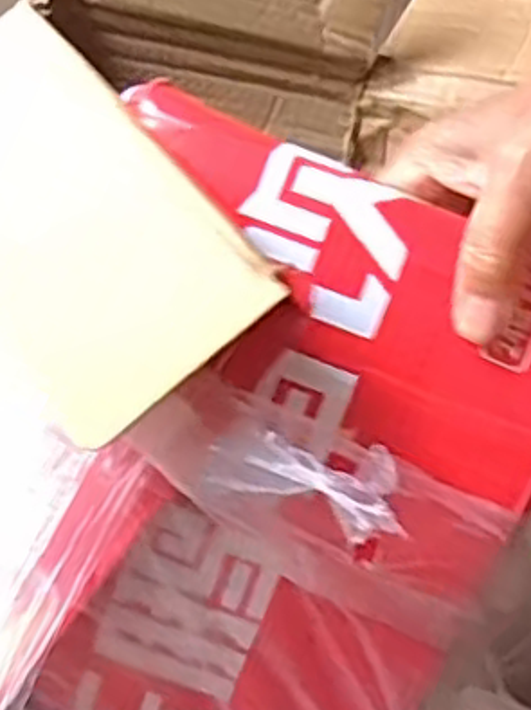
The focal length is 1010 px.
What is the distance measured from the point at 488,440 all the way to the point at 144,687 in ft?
0.534

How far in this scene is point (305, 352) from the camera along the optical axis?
0.375m

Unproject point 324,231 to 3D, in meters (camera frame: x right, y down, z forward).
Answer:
(0.021, -0.045, 0.369)

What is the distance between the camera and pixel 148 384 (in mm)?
331

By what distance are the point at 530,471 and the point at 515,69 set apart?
23.7 centimetres

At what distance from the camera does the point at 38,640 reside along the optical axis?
37.8 cm

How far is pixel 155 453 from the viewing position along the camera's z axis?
34.9 centimetres

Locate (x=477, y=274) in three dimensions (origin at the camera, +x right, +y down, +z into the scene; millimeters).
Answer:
(70, -28, 351)

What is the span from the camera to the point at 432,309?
0.367 meters

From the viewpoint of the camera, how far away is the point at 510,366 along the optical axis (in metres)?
0.368

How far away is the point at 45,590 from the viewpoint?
380mm

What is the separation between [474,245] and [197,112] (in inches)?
4.55

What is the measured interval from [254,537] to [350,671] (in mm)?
71

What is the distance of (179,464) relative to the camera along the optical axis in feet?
1.155

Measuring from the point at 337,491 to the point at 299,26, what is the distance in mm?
275

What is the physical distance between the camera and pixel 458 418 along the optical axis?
373 mm

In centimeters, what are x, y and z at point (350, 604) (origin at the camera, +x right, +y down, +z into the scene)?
(2.8, 8.6, 38.1)

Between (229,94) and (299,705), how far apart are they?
0.982 ft
